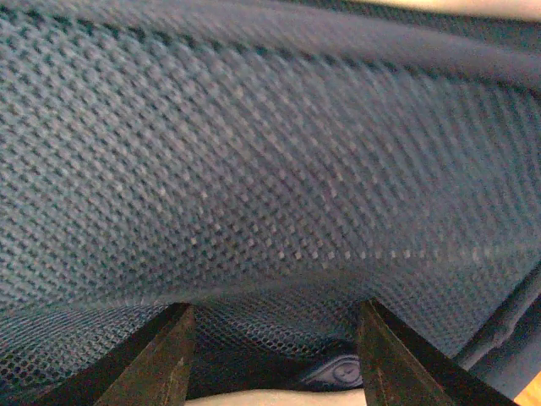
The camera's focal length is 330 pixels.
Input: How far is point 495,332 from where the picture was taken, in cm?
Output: Around 10.0 cm.
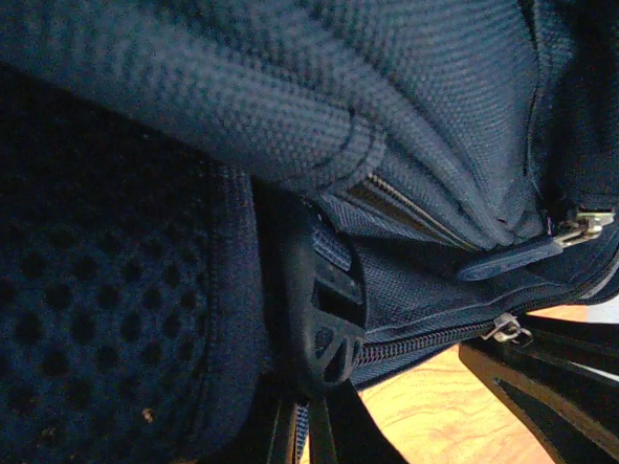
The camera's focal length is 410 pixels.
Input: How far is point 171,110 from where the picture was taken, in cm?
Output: Around 4.7 cm.
